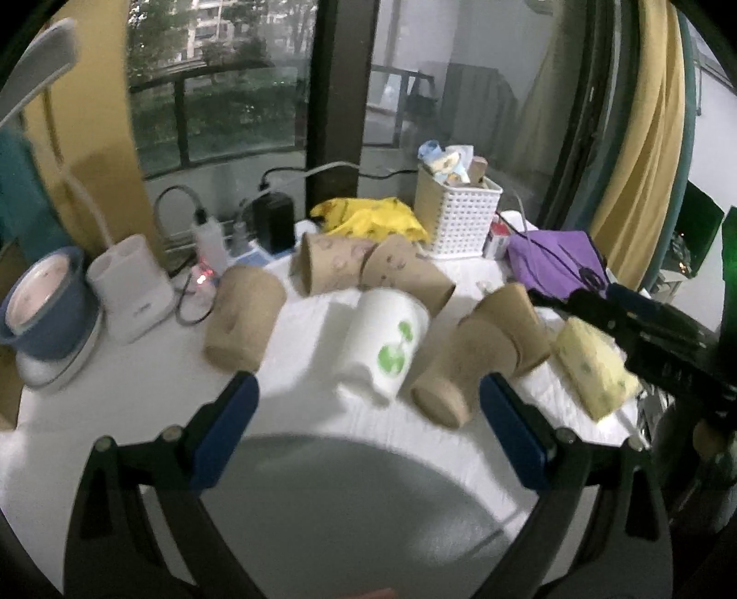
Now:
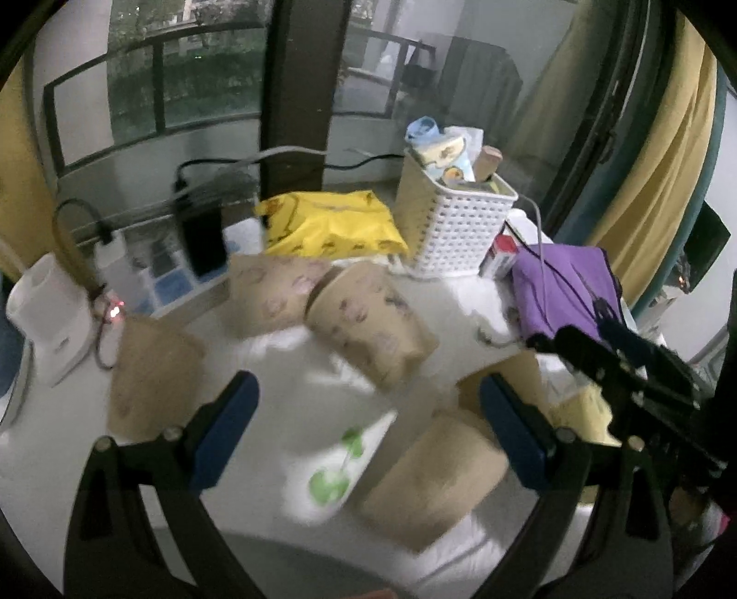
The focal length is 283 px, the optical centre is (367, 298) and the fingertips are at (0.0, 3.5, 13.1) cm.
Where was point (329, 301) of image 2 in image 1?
[379, 256]
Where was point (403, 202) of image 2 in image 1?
[420, 204]
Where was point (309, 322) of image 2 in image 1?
[363, 276]
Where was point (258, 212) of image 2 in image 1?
[312, 215]
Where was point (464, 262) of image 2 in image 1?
[469, 245]
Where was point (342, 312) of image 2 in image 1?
[388, 264]
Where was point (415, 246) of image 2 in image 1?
[431, 233]
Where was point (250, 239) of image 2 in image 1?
[311, 231]
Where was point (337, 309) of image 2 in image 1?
[385, 261]
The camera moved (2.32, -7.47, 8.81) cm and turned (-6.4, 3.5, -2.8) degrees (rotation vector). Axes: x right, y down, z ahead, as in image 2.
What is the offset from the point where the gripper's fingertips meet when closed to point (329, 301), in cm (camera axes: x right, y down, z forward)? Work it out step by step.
Same point in image 1: (379, 256)
Lens distortion: small
Corrected for the turn = (379, 256) rotated by (6.4, -3.5, 2.8) degrees = (365, 223)
Disparity in y = 223 - 301 = -78 px
Pixels from centre = 223 - 298 = -75 px
Depth = (focal length * move down - pixels from centre * move ahead) / disparity = (283 * (-7.47) - (-75) * 8.81) / (-78) = (-2114.01 - (-660.75)) / (-78) = -1453.26 / (-78) = 18.6 cm
Right of the camera = (x - centre x) * depth / focal length = (329 - 367) * 18.6 / 283 = -2.5 cm
Down from the camera = (y - centre y) * depth / focal length = (301 - 298) * 18.6 / 283 = 0.2 cm
From the fingertips = (right, down, depth) - fingertips = (-2.5, 0.2, 18.6) - (0.0, 3.5, 13.1) = (-2.5, -3.3, 5.5) cm
If I closed now, would that point be between the fingertips? no
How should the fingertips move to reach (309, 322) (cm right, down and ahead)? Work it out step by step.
Same point in image 1: (363, 276)
Lens distortion: small
Corrected for the turn = (363, 276) rotated by (6.4, -3.5, 2.8) degrees = (347, 243)
Disparity in y = 243 - 322 = -79 px
Pixels from centre = 243 - 298 = -55 px
Depth = (focal length * move down - pixels from centre * move ahead) / disparity = (283 * (-7.47) - (-55) * 8.81) / (-79) = (-2114.01 - (-484.55)) / (-79) = -1629.46 / (-79) = 20.6 cm
Right of the camera = (x - centre x) * depth / focal length = (309 - 367) * 20.6 / 283 = -4.2 cm
Down from the camera = (y - centre y) * depth / focal length = (322 - 298) * 20.6 / 283 = 1.7 cm
From the fingertips = (right, down, depth) - fingertips = (-4.2, 1.7, 20.6) - (0.0, 3.5, 13.1) = (-4.2, -1.8, 7.5) cm
If I closed now, would that point be between the fingertips? no
